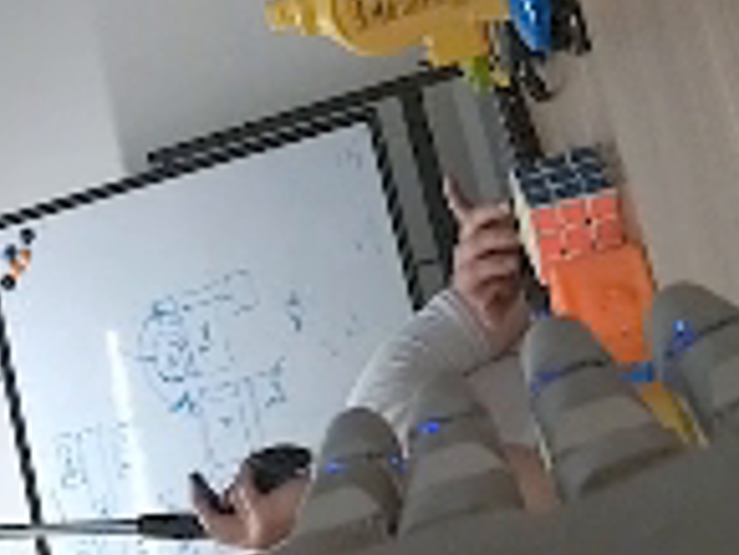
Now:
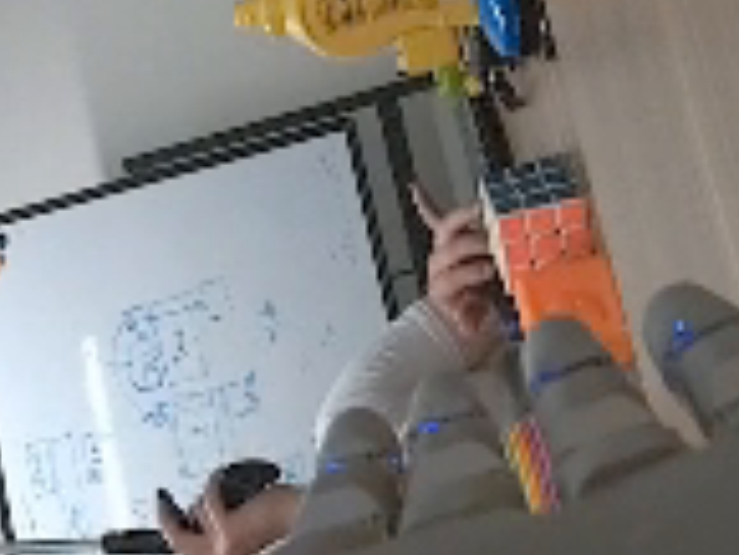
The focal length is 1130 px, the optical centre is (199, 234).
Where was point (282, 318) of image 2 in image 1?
[308, 308]
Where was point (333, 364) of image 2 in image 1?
[360, 352]
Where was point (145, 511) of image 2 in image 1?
[175, 499]
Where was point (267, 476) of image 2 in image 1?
[298, 460]
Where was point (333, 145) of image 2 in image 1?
[358, 134]
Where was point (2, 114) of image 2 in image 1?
[26, 110]
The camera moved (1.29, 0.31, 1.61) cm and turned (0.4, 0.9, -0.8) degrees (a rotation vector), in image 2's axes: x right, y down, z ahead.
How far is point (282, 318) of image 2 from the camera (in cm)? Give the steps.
Match in image 1: (308, 308)
Lens distortion: small
Corrected for the turn = (308, 308) rotated by (-0.4, -0.9, 0.8) degrees = (289, 317)
Shift in x = 289 − 282 = 7 px, too small to triangulate
Depth ≈ 194.4 cm
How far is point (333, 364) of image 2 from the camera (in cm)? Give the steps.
Match in image 1: (360, 352)
Lens distortion: small, but non-square pixels can throw off triangulation
Depth ≈ 192.2 cm
